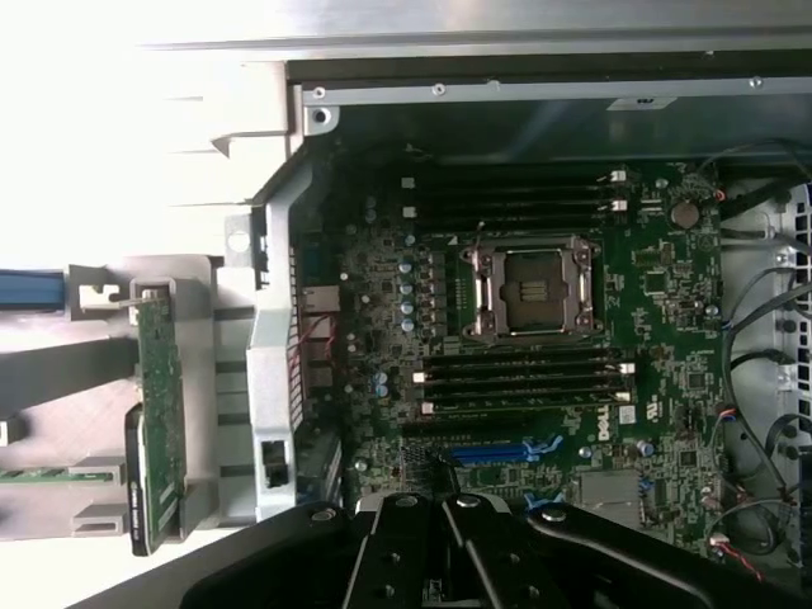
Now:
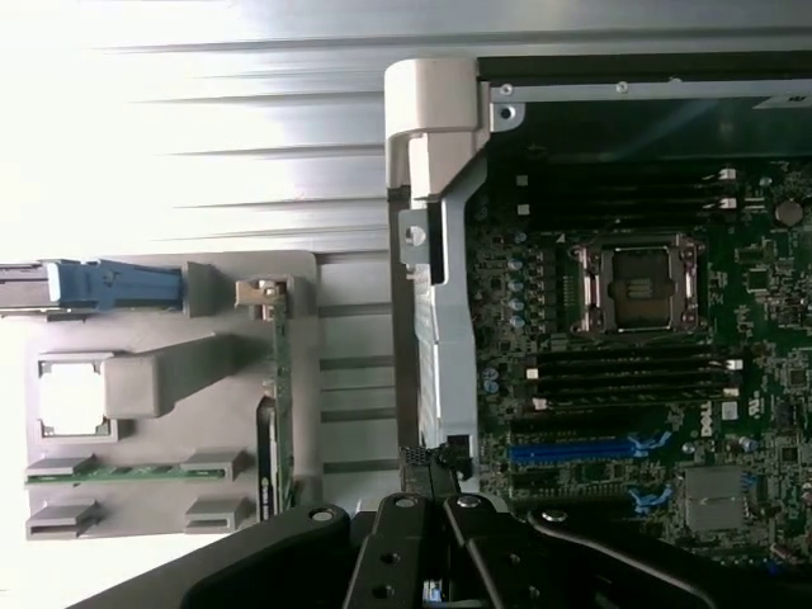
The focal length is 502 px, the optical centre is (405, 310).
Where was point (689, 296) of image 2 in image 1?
[583, 299]
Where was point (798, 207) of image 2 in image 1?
[695, 209]
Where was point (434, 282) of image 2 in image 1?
[259, 287]
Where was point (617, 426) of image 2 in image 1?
[512, 430]
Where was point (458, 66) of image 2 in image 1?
[270, 69]
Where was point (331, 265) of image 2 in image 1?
[227, 268]
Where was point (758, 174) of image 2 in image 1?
[653, 176]
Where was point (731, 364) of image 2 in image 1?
[623, 368]
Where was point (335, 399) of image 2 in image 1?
[232, 401]
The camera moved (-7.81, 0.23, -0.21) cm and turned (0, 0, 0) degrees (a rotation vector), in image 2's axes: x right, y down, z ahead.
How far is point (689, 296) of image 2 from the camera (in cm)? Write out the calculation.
Same point in image 1: (583, 299)
Lens distortion: small
Corrected for the turn = (583, 299) rotated by (0, 0, 0) degrees = (583, 299)
Parallax in x = 583 - 689 = -106 px
Pixels from centre = 583 - 405 = 178 px
Depth = (focal length * move right - pixels from centre * move ahead) / parallax = (502 * (-7.81) - 178 * (-0.21)) / (-106) = (-3920.62 - (-37.38)) / (-106) = -3883.24 / (-106) = 36.6 cm
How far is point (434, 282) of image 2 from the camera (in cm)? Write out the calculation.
Same point in image 1: (259, 287)
Lens distortion: small
Corrected for the turn = (259, 287) rotated by (0, 0, 0) degrees = (259, 287)
Parallax in x = 259 - 434 = -175 px
Pixels from centre = 259 - 405 = -146 px
Depth = (focal length * move right - pixels from centre * move ahead) / parallax = (502 * (-7.81) - (-146) * (-0.21)) / (-175) = (-3920.62 - 30.66) / (-175) = -3951.28 / (-175) = 22.6 cm
